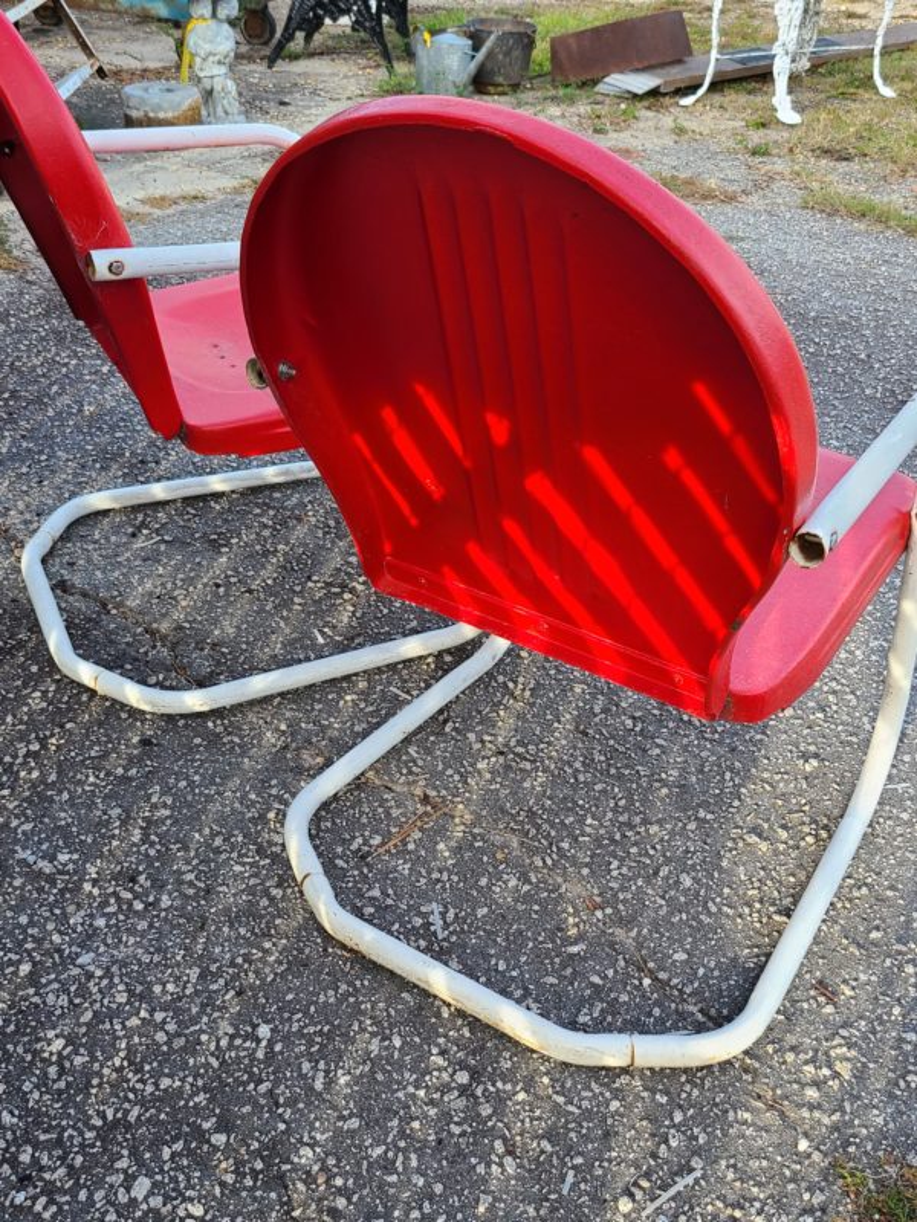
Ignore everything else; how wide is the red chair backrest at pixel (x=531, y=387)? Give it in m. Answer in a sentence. From the image, the width of the red chair backrest at pixel (x=531, y=387) is estimated at 0.60 m.
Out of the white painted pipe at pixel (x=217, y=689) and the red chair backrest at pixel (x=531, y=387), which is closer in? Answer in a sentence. Looking at the white painted pipe at pixel (x=217, y=689) and the red chair backrest at pixel (x=531, y=387), the camera sits closer to the red chair backrest.
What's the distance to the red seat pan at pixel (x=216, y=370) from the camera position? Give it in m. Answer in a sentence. The range from the camera to the red seat pan at pixel (x=216, y=370) is 2.21 m.
